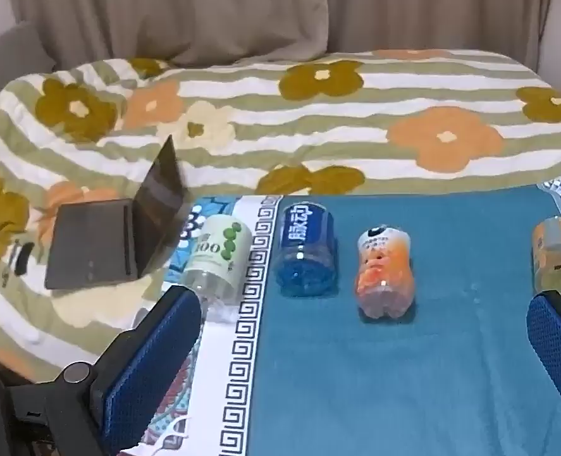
> How far from the camera would you say the spot at pixel (112, 84) is (centimetres)?
133.0cm
> Tell me how far it is between the flowered blanket at (306, 109) and the open laptop at (116, 235). Report lengths in centimetres.
61.2cm
> How far back from the lens is the blue cloth at (401, 393) (centimetres)?
33.0cm
> Is the separation between the flowered blanket at (306, 109) and the camera under 60cm? True or false?
false
